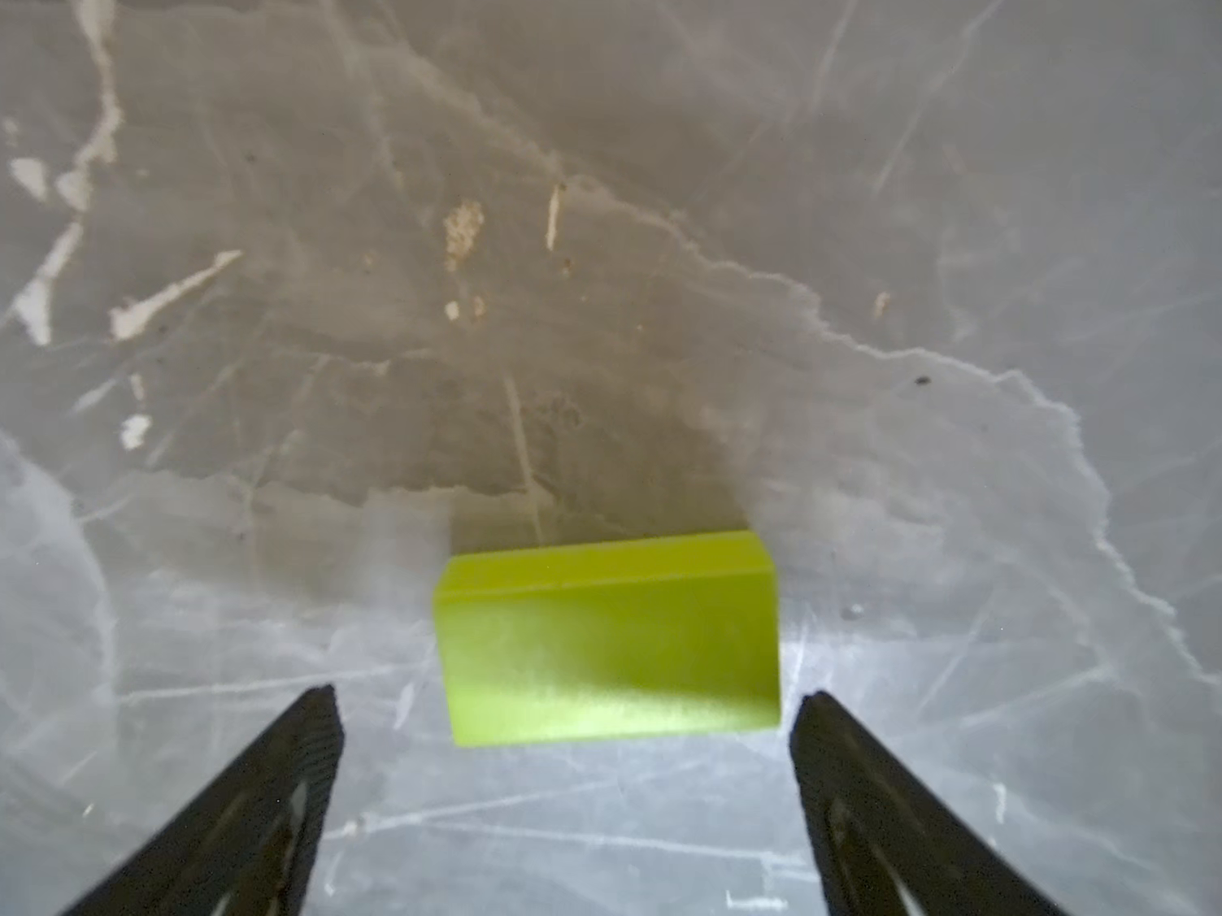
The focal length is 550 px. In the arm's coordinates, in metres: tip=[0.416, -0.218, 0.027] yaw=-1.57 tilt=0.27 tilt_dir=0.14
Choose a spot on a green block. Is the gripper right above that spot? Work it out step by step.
Green block: pixel (607, 642)
Where the gripper would land: (557, 704)
Gap right in the image: about 0.009 m
Gap up in the image: about 0.012 m
Image right, in the arm's axes = (cos(yaw), sin(yaw)) = (cos(-1.57), sin(-1.57)) = (0.001, -1.000)
Image up, in the arm's axes = (-sin(yaw), cos(yaw)) = (1.000, 0.001)
Move = gap right * image right + gap up * image up = 0.009 * (0.001, -1.000) + 0.012 * (1.000, 0.001) = (0.012, -0.009) m
New position = tip + move = (0.416, -0.218) + (0.012, -0.009) = (0.428, -0.227) m
Length of the move = sqrt(0.012^2 + (-0.009)^2) = 0.015 m
Lined up (within 0.02 m)? 0.015 < 0.02, so yes
